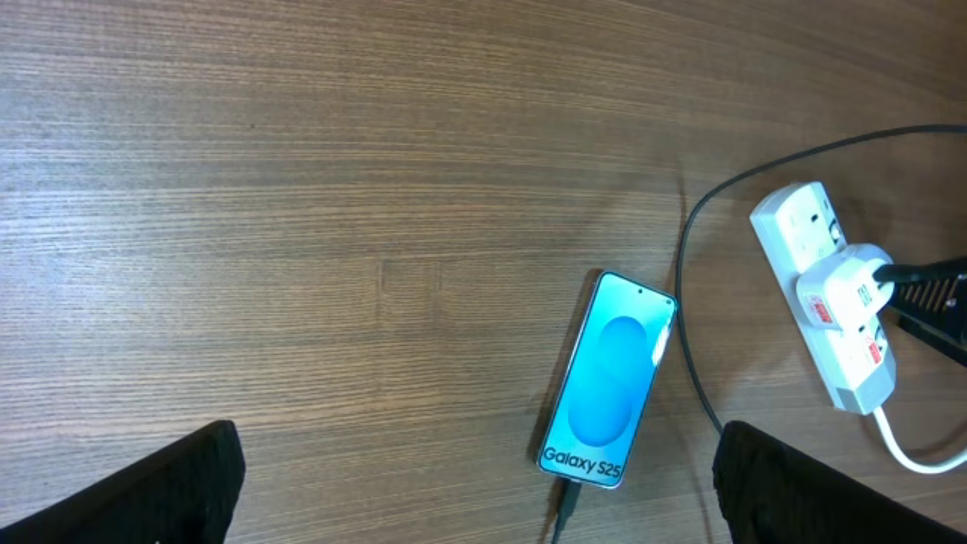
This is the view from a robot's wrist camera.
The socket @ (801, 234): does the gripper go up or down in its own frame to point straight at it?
Down.

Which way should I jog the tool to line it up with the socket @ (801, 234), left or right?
Right.

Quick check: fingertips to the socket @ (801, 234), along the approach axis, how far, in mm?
Approximately 282 mm.

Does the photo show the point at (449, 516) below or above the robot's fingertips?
Below.

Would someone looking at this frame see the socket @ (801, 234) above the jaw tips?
Yes.

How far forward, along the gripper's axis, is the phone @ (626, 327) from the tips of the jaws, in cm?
Approximately 22.8 cm.

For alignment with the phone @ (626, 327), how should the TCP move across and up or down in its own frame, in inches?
Right by 4.0 in / down by 4.6 in.

